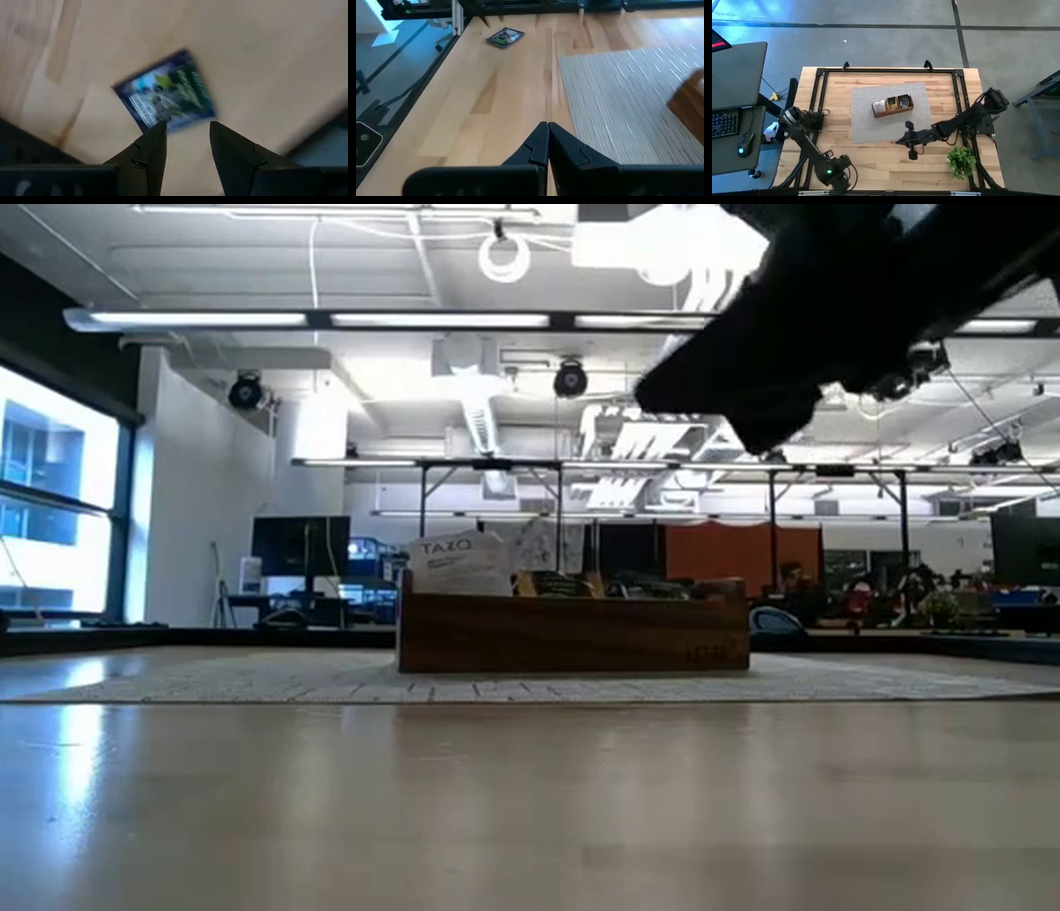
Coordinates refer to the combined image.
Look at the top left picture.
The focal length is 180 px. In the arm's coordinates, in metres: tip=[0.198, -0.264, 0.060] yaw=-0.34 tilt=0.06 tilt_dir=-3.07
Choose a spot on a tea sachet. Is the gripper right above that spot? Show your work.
Tea sachet: at (165, 100)
Going straight down, the gripper lands at: (190, 100)
Offset right in the image ≈ -0.023 m
Offset up in the image ≈ -0.001 m
Image right, in the arm's axes = (cos(yaw), sin(yaw)) = (cos(-0.34), sin(-0.34)) = (0.943, -0.333)
Image up, in the arm's axes = (-sin(yaw), cos(yaw)) = (0.333, 0.943)
Move = offset right * image right + offset up * image up = -0.023 * (0.943, -0.333) + (-0.001) * (0.333, 0.943) = (-0.022, 0.007) m
Target = tip + move = (0.198, -0.264) + (-0.022, 0.007) = (0.176, -0.257) m
Distance to move = sqrt((-0.022)^2 + 0.007^2) = 0.023 m
Lined up (within 0.02 m)? 0.023 >= 0.02, so no
